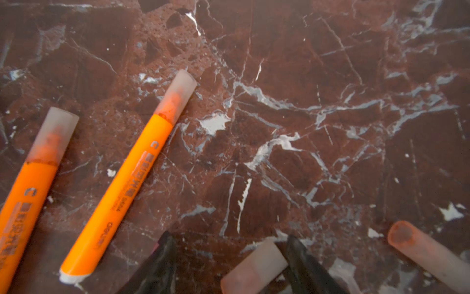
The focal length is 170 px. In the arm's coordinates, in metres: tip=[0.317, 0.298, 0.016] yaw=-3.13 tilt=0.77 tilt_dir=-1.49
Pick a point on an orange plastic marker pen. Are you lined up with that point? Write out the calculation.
Orange plastic marker pen: at (82, 259)
Spot straight below the gripper: (227, 240)
Error right in the image ≈ -0.078 m
Error up in the image ≈ -0.006 m
Image right, in the arm's axes = (cos(yaw), sin(yaw)) = (cos(-3.13), sin(-3.13)) = (-1.000, -0.012)
Image up, in the arm's axes = (-sin(yaw), cos(yaw)) = (0.012, -1.000)
Move = error right * image right + error up * image up = -0.078 * (-1.000, -0.012) + (-0.006) * (0.012, -1.000) = (0.078, 0.007) m
Target = tip + move = (0.317, 0.298) + (0.078, 0.007) = (0.395, 0.305) m
Distance to move = sqrt(0.078^2 + 0.007^2) = 0.078 m
Lined up (within 0.02 m)? 0.078 >= 0.02, so no
